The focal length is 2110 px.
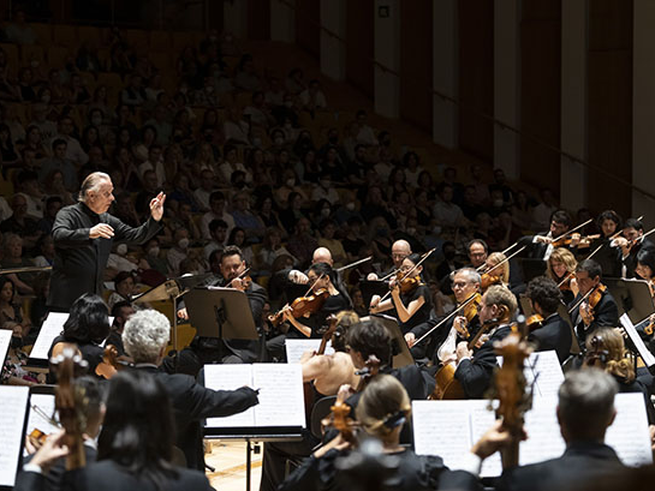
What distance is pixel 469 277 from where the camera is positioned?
13.4 metres

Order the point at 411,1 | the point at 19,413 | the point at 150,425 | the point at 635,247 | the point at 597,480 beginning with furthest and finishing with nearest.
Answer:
the point at 411,1
the point at 635,247
the point at 19,413
the point at 150,425
the point at 597,480

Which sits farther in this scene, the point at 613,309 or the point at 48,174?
the point at 48,174

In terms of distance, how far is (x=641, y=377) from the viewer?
38.1 ft

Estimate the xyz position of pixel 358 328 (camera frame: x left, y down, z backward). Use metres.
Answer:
(-0.12, 0.32, -8.21)

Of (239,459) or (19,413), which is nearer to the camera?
(19,413)

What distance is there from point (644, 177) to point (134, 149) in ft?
22.4

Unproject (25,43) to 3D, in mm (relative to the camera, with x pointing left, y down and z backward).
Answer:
(3503, -2345, -24536)

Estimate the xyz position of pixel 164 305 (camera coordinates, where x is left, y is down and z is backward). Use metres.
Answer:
(1.38, 0.51, -17.87)

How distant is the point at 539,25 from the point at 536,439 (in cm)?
2051

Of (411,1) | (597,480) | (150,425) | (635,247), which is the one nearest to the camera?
(597,480)

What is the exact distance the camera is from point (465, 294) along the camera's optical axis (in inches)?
527

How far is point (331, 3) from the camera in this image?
3082 cm

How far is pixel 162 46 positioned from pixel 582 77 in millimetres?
5445

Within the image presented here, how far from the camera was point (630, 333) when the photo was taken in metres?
11.5

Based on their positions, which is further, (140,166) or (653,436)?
(140,166)

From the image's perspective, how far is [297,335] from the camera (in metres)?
14.3

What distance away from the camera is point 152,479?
5.40 metres

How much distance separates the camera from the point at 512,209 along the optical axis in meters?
25.1

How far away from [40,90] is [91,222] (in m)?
10.5

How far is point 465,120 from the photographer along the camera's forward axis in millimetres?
29263

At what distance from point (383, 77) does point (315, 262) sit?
14.8 metres

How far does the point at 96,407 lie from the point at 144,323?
2.03 meters
